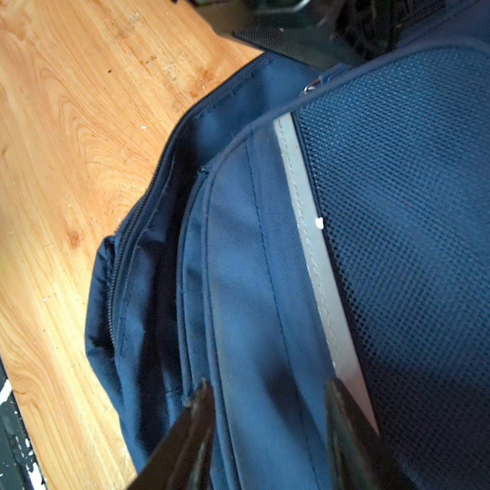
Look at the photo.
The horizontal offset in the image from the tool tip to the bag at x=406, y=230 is 4.9 cm to the right.
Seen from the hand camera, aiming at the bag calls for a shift up.
